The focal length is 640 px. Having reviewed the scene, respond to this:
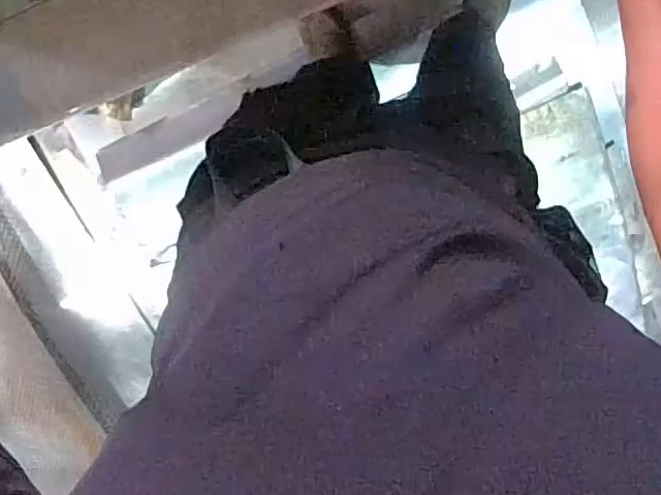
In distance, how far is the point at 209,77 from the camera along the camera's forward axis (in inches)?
54.33

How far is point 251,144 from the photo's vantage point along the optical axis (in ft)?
1.943

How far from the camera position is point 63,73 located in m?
0.511

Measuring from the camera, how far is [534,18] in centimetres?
125.2

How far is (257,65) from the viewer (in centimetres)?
139.4

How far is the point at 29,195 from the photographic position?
157.0 centimetres

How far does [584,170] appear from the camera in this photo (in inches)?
56.76
